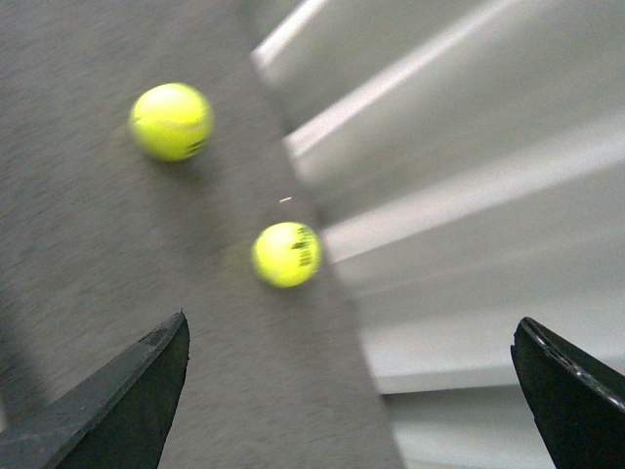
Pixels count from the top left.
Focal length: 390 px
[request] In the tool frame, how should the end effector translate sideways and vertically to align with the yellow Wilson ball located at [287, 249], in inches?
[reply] It's 1.4 in to the left and 5.8 in down.
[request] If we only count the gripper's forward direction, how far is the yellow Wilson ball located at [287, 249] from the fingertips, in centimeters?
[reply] Approximately 27.6 cm.
